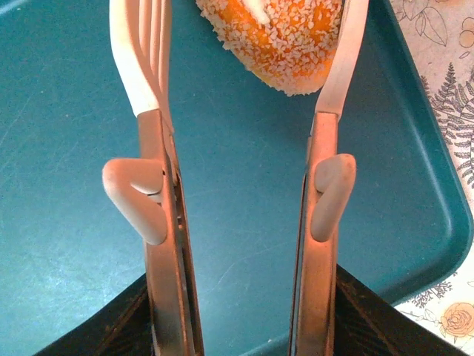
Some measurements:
Compared with the jaws, is the teal tray at [71, 255] on the left or the right?
=> Left, as far as I can tell.
lateral offset of the sesame bun at [289, 51] from the gripper fingers?
=> My estimate is 2.0 centimeters right.
What distance along the pointing axis separates the jaws from the sesame bun at [289, 51]?
=> 6.3 centimeters or so.
Along the approach axis only, how far from the fingertips to the teal tray at [71, 255]?
=> Approximately 6.4 centimeters.
